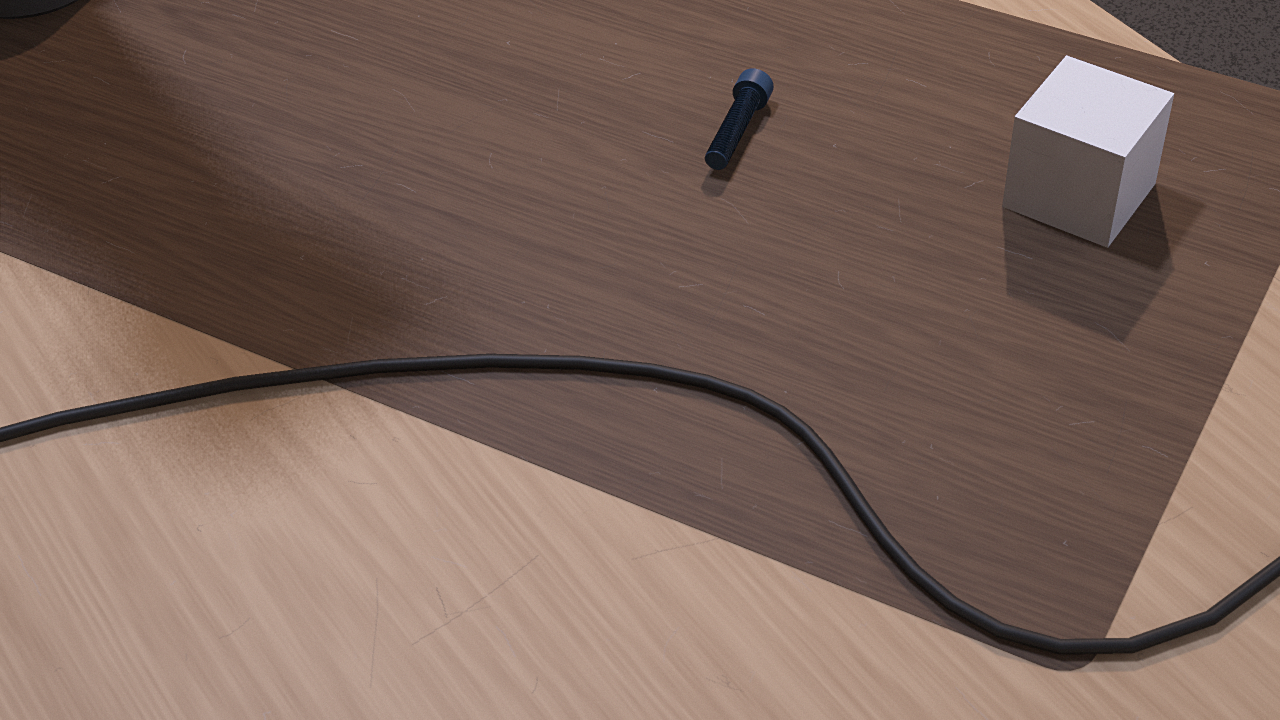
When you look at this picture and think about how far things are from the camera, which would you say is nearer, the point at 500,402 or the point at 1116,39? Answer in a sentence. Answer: Between the point at 500,402 and the point at 1116,39, the one more in the foreground is the point at 500,402.
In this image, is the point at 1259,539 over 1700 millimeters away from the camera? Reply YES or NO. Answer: NO
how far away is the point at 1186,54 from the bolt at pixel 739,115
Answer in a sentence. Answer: distance from the bolt at pixel 739,115 to the point at 1186,54 is roughly 1443 millimeters
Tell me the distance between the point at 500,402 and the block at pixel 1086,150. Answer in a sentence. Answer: The point at 500,402 and the block at pixel 1086,150 sit about 242 millimeters from each other.
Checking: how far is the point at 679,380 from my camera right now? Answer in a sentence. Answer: The range from the camera to the point at 679,380 is 744 millimeters.
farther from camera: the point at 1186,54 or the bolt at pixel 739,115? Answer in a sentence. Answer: For the point at 1186,54 versus the bolt at pixel 739,115, the deeper object is the point at 1186,54.
